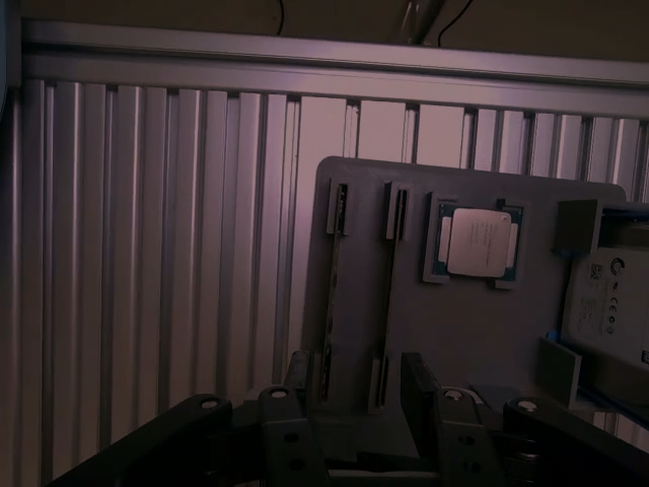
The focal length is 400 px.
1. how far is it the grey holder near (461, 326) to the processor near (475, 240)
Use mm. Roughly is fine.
Approx. 59 millimeters.
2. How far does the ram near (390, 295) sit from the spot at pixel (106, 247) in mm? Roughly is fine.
Approx. 195 millimeters.
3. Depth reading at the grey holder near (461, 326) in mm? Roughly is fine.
Approx. 267 millimeters.
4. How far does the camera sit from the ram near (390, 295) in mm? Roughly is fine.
Approx. 261 millimeters.
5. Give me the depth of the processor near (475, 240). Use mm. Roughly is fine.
Approx. 251 millimeters.
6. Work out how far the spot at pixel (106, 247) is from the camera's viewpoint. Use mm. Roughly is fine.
Approx. 273 millimeters.
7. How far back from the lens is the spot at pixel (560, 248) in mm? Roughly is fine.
Approx. 257 millimeters.
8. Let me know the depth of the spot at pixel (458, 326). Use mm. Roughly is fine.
Approx. 267 millimeters.
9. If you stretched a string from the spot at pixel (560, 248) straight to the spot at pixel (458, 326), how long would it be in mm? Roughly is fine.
Approx. 82 millimeters.
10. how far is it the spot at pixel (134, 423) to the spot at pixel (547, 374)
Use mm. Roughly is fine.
Approx. 282 millimeters.
